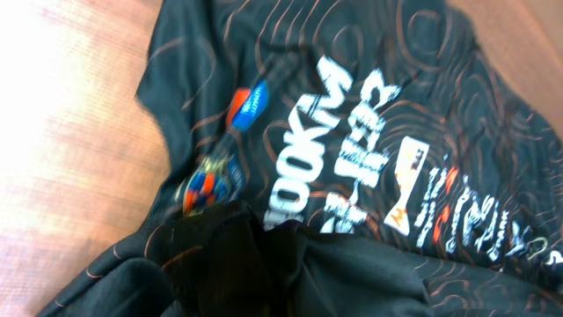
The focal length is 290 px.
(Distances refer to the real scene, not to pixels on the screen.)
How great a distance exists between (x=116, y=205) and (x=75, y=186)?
0.83 inches

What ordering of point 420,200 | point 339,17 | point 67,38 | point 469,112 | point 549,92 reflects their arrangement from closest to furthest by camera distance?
point 67,38 < point 339,17 < point 420,200 < point 469,112 < point 549,92

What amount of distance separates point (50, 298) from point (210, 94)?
0.429ft

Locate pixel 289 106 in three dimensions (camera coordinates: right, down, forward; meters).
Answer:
(0.005, -0.036, 0.197)

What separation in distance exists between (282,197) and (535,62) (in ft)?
1.348

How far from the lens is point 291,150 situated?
0.200m

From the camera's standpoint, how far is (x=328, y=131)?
214 millimetres

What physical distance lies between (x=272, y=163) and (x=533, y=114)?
38.8cm

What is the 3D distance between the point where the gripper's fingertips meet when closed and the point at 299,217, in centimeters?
11.0

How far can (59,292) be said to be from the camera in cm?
13.8

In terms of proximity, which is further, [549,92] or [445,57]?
[549,92]

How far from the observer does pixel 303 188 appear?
0.206 meters

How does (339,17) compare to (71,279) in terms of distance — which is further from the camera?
(339,17)

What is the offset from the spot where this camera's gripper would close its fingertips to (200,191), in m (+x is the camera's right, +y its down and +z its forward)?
(-0.047, -0.015, 0.072)

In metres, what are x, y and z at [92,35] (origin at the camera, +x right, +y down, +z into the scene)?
(-0.094, -0.061, 0.140)

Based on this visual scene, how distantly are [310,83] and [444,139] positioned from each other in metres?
0.165

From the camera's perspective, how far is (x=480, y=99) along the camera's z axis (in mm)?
313

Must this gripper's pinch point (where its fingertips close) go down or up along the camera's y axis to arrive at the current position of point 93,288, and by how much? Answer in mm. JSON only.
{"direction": "down", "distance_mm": 28}

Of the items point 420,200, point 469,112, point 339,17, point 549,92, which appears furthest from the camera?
point 549,92

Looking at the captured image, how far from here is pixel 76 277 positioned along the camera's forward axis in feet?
0.456

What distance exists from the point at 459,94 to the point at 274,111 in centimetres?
21.7

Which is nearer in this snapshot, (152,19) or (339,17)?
(152,19)

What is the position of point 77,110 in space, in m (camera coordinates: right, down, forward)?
(-0.101, -0.024, 0.139)

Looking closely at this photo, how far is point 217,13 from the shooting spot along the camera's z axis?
16.9 cm

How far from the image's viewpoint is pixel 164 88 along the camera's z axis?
6.16 inches

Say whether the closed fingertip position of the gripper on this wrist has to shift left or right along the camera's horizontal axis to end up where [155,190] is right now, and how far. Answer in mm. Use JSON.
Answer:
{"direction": "left", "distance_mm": 70}

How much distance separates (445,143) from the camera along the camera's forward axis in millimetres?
283
